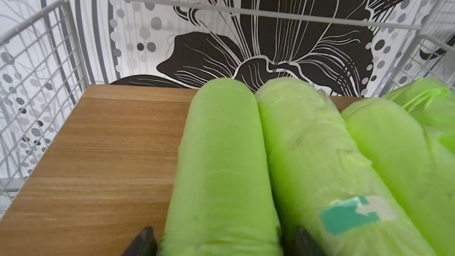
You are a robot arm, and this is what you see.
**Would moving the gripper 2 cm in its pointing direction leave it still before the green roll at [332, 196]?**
no

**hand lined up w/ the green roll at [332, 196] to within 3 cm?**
no

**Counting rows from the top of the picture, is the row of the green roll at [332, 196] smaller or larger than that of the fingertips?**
smaller

